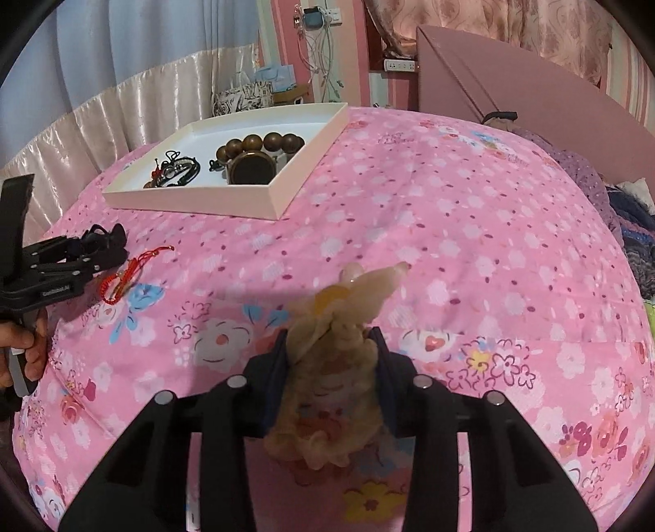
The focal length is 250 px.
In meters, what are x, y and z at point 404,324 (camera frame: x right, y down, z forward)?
(0.040, 0.029, 0.125)

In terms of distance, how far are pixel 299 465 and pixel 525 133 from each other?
3.635 ft

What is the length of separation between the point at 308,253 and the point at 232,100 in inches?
36.33

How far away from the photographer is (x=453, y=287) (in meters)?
0.135

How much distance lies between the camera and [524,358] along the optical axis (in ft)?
0.323

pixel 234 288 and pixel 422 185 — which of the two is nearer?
pixel 234 288

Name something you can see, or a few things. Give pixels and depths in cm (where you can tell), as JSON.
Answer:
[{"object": "floral pink bedspread", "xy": [450, 229], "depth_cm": 16.4}, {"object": "beige flower scrunchie", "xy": [336, 368]}, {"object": "round dark case", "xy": [251, 172], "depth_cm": 21.0}]

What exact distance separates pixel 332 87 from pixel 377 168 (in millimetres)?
1113

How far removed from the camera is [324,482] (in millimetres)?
78

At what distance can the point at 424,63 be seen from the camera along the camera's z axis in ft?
2.416

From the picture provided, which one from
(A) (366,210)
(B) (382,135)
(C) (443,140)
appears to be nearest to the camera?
(A) (366,210)

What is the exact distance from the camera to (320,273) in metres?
0.155

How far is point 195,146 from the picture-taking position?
1.205 feet

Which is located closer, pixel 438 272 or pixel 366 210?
pixel 438 272

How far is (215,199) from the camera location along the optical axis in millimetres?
197

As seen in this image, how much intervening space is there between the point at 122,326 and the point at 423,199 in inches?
10.10

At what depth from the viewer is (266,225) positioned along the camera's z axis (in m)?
0.193

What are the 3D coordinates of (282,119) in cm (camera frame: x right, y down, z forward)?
(-7.3, -24.0, 35.2)
